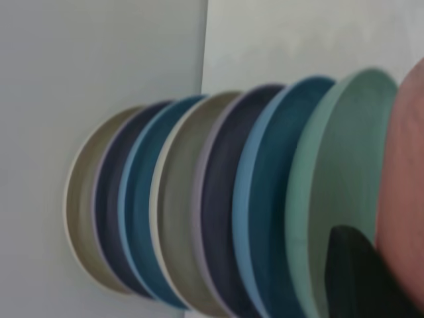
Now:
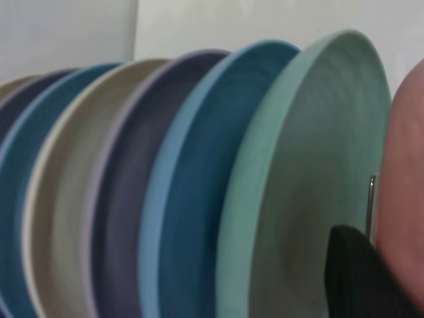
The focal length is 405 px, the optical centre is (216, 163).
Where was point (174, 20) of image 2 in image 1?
[244, 59]
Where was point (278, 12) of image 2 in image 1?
[332, 50]
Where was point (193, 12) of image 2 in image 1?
[260, 52]
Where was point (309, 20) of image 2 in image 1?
[358, 56]
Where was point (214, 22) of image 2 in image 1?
[278, 60]
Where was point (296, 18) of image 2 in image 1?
[347, 55]
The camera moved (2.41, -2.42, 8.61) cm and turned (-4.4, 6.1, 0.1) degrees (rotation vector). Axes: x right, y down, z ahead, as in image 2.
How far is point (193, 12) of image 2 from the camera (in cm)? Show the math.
In image 1: (260, 52)
Lens distortion: small
Corrected for the turn = (260, 52) rotated by (4.4, -6.1, -0.1) degrees = (217, 18)
Parallax in x = 217 - 193 = 24 px
Pixels from centre = 217 - 216 = 1 px
Depth = (focal length * move right - pixels from centre * move ahead) / parallax = (405 * 2.41 - 1 * 8.61) / 24 = (976.05 - 8.61) / 24 = 967.44 / 24 = 40.3 cm
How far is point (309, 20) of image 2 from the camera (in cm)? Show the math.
In image 1: (358, 56)
Lens distortion: small
Corrected for the turn = (358, 56) rotated by (4.4, -6.1, -0.1) degrees = (314, 26)
Parallax in y = 26 - 20 = 6 px, too small to triangulate
Depth: about 34.1 cm
